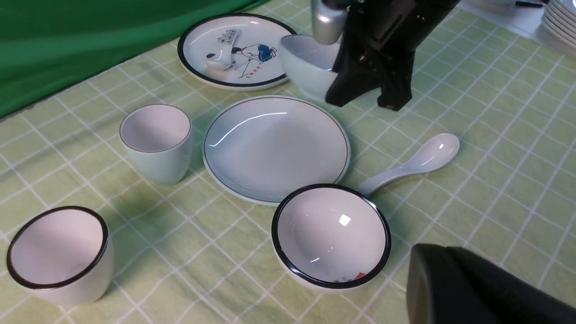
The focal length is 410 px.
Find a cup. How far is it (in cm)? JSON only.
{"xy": [60, 250], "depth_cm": 36.3}
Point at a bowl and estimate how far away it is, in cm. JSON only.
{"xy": [330, 230], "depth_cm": 41.8}
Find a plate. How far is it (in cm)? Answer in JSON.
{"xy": [276, 145], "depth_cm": 51.3}
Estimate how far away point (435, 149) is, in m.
0.508
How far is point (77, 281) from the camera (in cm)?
31.4
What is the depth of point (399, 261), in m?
0.426
